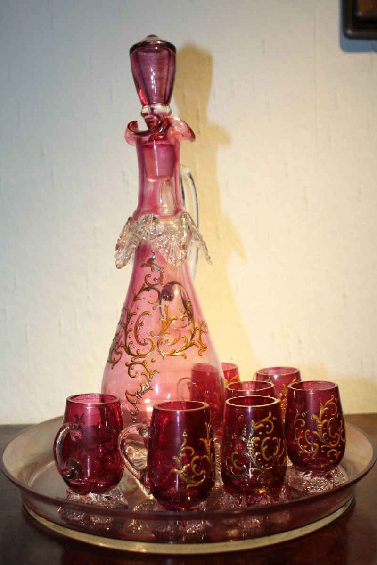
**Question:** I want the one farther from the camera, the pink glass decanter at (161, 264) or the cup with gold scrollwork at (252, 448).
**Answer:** When the pink glass decanter at (161, 264) and the cup with gold scrollwork at (252, 448) are compared by camera distance, the farther is the pink glass decanter.

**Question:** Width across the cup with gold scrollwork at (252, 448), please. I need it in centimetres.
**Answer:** In reality, the cup with gold scrollwork at (252, 448) is 3.9 cm wide.

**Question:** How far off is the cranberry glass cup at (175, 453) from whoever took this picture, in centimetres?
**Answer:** Seen from the camera, the cranberry glass cup at (175, 453) lies at a depth of 46.8 cm.

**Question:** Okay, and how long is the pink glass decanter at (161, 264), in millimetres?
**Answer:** Taking its longest dimension, the pink glass decanter at (161, 264) measures about 278 mm.

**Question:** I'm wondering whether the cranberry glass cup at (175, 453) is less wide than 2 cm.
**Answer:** No.

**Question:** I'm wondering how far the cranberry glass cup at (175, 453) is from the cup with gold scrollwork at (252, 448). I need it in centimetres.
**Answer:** The actual distance between the cup with gold scrollwork at (252, 448) and the cranberry glass cup at (175, 453) is close to 4.7 cm.

